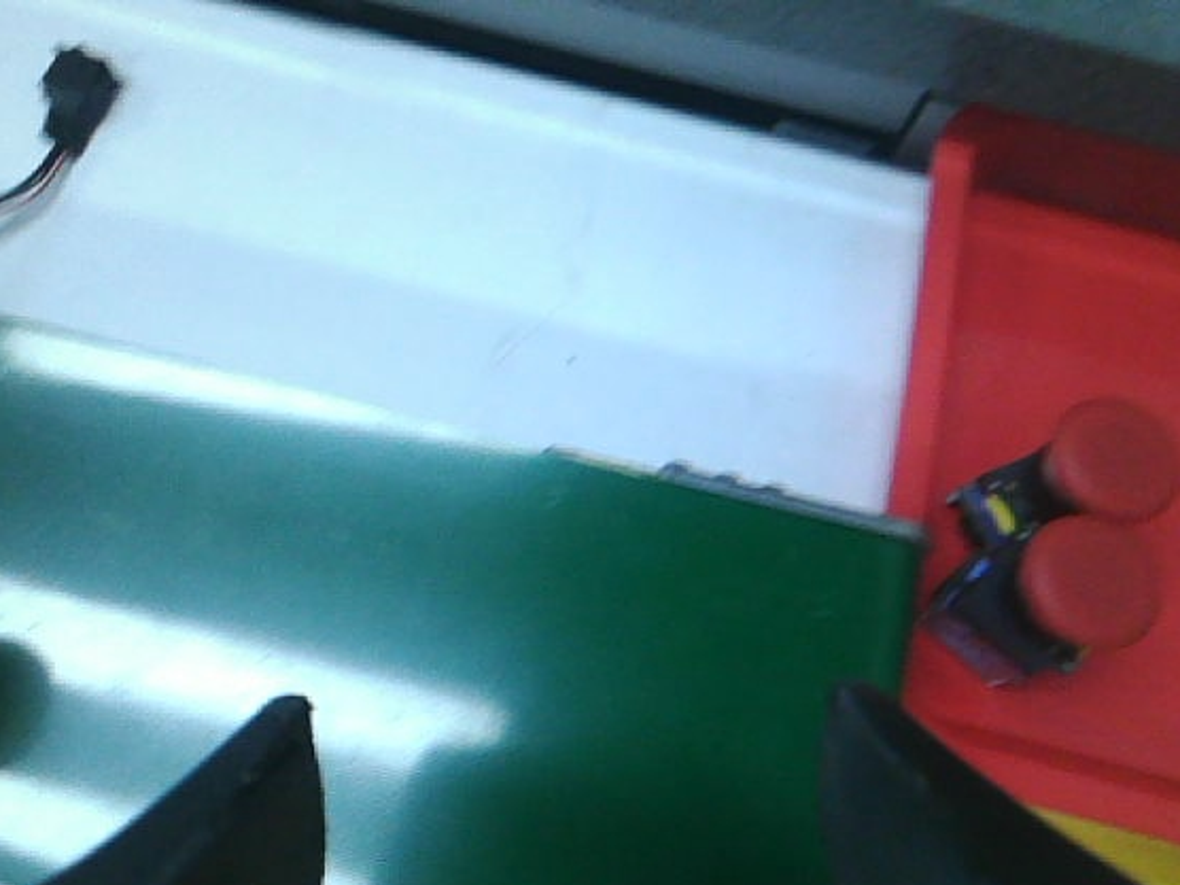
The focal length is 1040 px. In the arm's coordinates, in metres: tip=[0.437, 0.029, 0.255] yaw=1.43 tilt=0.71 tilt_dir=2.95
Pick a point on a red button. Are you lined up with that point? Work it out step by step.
Red button: pixel (1089, 584)
Spot straight below the gripper: (561, 825)
Error right in the picture: about 0.145 m
Error up in the picture: about 0.062 m
Picture right, in the arm's axes = (cos(yaw), sin(yaw)) = (cos(1.43), sin(1.43)) = (0.140, 0.990)
Picture up, in the arm's axes = (-sin(yaw), cos(yaw)) = (-0.990, 0.140)
Move = error right * picture right + error up * picture up = 0.145 * (0.140, 0.990) + 0.062 * (-0.990, 0.140) = (-0.041, 0.152) m
New position = tip + move = (0.437, 0.029) + (-0.041, 0.152) = (0.396, 0.181) m
Length of the move = sqrt((-0.041)^2 + 0.152^2) = 0.157 m
Lined up (within 0.02 m)? 0.157 >= 0.02, so no
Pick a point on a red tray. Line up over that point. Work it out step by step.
Red tray: pixel (1089, 270)
Spot straight below the gripper: (561, 825)
Error right in the picture: about 0.205 m
Error up in the picture: about 0.203 m
Picture right, in the arm's axes = (cos(yaw), sin(yaw)) = (cos(1.43), sin(1.43)) = (0.140, 0.990)
Picture up, in the arm's axes = (-sin(yaw), cos(yaw)) = (-0.990, 0.140)
Move = error right * picture right + error up * picture up = 0.205 * (0.140, 0.990) + 0.203 * (-0.990, 0.140) = (-0.172, 0.231) m
New position = tip + move = (0.437, 0.029) + (-0.172, 0.231) = (0.265, 0.260) m
Length of the move = sqrt((-0.172)^2 + 0.231^2) = 0.288 m
Already lined up (within 0.02 m)? 0.288 >= 0.02, so no
